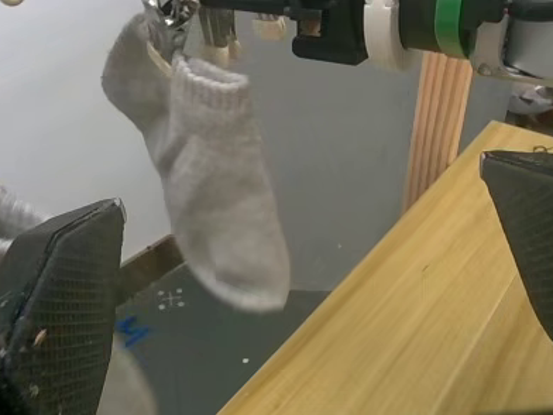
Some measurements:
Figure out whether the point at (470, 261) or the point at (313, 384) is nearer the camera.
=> Going with the point at (313, 384).
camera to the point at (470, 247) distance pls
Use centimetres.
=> About 45.7 centimeters.
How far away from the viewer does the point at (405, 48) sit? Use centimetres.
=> About 20.0 centimeters from the camera.
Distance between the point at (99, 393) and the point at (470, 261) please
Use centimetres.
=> Roughly 39.5 centimeters.
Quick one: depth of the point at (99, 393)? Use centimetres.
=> Somewhere near 9.0 centimeters.
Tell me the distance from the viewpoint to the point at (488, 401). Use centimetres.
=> I'd say 34.1 centimeters.
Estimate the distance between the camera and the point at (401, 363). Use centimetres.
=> About 36.4 centimeters from the camera.
